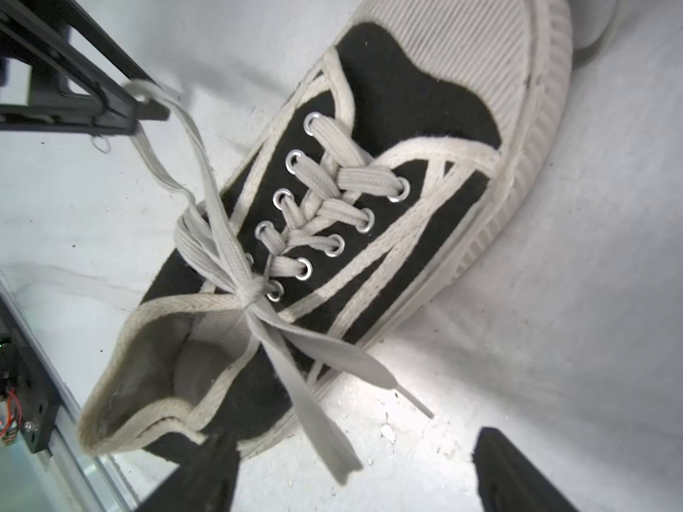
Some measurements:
Question: how far till the fingertips are even with the shoe at pixel x=388, y=172
Answer: 46 mm

Question: How much should the hand move in the plane perpendicular to the gripper's axis to point right at the shoe at pixel x=388, y=172?
Answer: 10 mm to the right, 69 mm up

